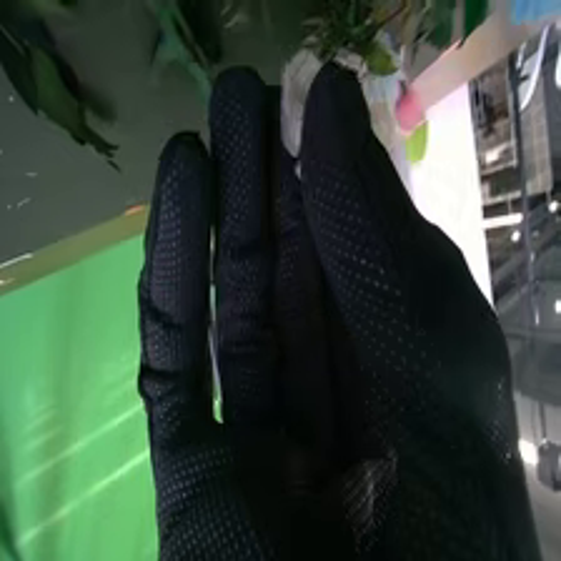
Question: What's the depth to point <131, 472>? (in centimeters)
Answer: It's 114.1 centimeters away.

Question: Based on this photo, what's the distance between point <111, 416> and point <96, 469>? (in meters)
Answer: approx 0.122 meters

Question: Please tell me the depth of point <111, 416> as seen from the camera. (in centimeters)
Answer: It's roughly 112.4 centimeters from the lens.

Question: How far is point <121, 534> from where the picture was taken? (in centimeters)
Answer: About 112.9 centimeters.

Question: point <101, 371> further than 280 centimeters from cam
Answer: nope

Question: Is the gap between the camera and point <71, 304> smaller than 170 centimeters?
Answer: yep

